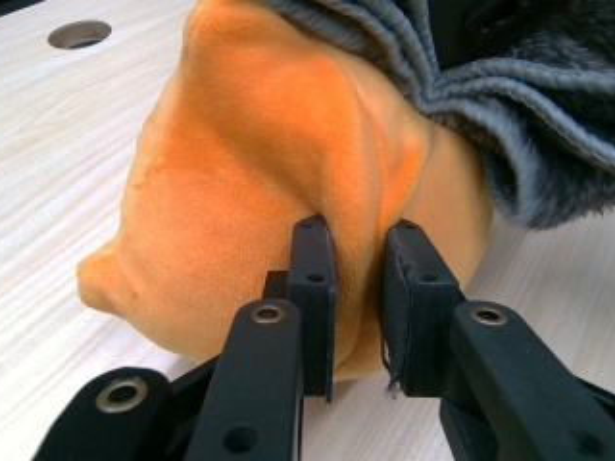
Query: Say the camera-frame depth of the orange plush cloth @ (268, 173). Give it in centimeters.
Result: About 10.3 cm
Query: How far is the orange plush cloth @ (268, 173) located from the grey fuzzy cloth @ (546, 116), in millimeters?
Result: About 81 mm
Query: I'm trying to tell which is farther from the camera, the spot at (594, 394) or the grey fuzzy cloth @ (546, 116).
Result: The grey fuzzy cloth @ (546, 116)
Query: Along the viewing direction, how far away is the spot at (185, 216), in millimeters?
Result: About 109 mm
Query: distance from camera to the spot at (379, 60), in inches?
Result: About 4.8 in
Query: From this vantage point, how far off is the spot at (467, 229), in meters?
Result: About 0.133 m
